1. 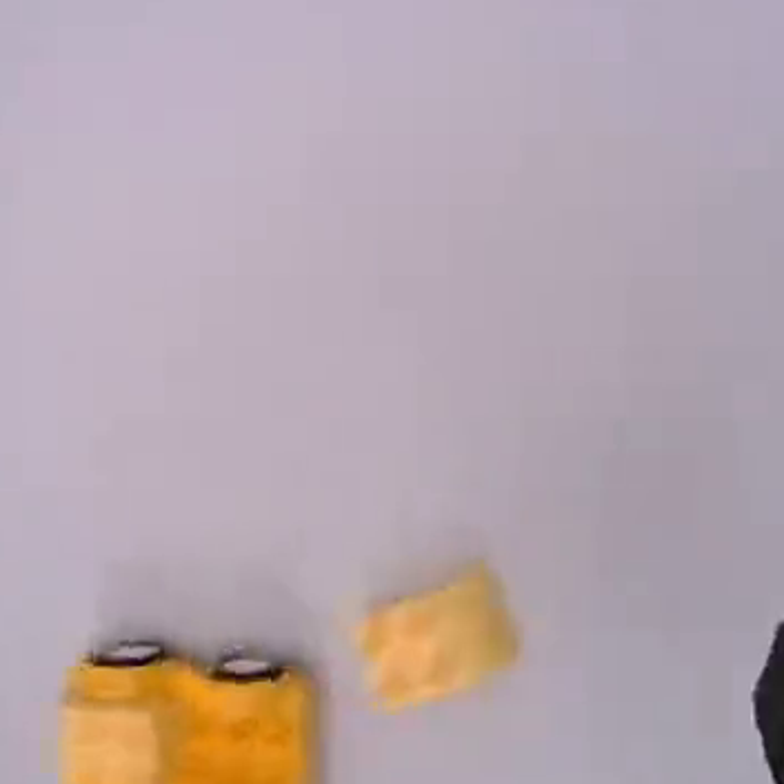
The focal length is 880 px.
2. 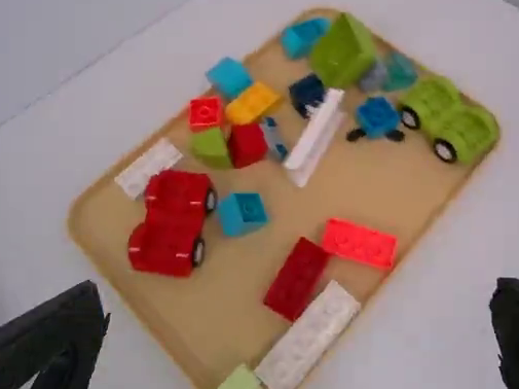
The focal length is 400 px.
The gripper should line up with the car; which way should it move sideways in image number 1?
left
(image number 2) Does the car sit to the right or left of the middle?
right
